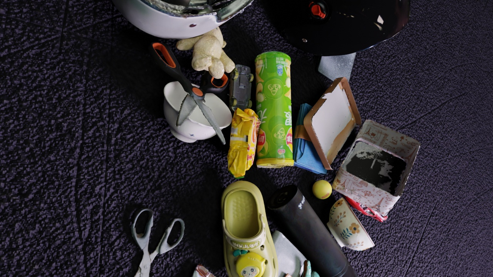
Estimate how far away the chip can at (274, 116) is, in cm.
67.8
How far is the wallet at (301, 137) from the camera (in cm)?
75.1
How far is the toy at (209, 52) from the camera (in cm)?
58.3
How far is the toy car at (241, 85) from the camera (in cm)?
66.2
